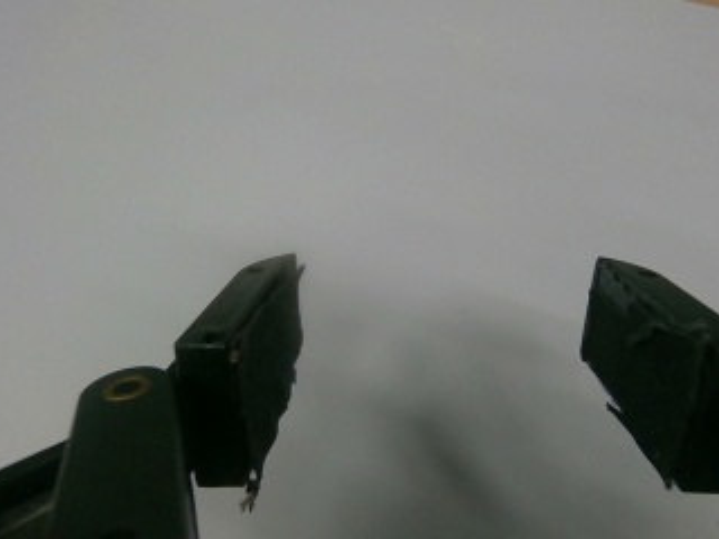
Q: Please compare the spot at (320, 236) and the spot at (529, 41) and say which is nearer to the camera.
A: The spot at (320, 236) sits closer.
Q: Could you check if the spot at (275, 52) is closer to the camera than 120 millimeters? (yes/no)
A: No
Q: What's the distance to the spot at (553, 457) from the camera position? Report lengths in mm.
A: It's 130 millimeters away.
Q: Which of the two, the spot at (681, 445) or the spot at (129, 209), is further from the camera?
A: That would be the spot at (129, 209).
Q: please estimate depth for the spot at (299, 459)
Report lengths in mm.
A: Its depth is about 131 millimeters.
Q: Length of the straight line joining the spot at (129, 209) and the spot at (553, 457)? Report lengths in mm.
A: Somewhere around 161 millimeters.
